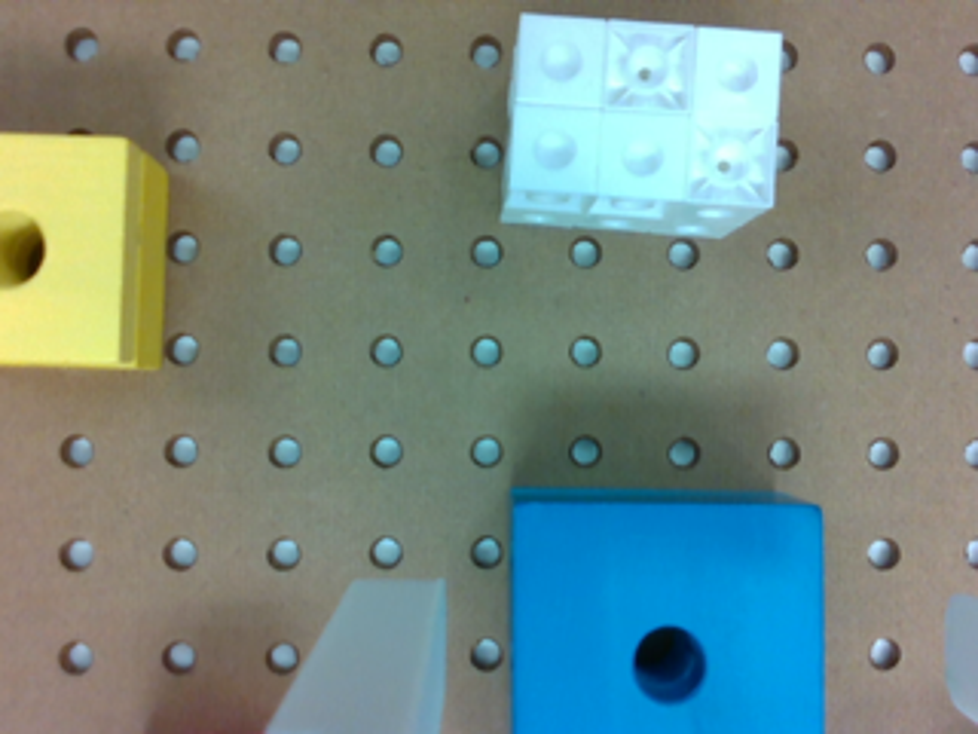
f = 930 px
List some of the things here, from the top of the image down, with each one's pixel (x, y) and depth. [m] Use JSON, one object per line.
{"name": "white block", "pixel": [560, 59], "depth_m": 0.202}
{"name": "white block", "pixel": [649, 65], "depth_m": 0.205}
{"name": "white block", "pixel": [738, 71], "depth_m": 0.205}
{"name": "white block", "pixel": [551, 151], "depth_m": 0.202}
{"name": "white block", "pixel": [643, 157], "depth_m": 0.204}
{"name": "white block", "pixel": [728, 163], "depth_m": 0.206}
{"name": "white block", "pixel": [545, 209], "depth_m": 0.222}
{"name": "white block", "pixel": [631, 215], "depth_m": 0.222}
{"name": "yellow block", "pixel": [80, 218], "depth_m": 0.206}
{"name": "white block", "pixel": [683, 218], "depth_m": 0.221}
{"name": "blue block", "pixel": [637, 610], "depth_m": 0.209}

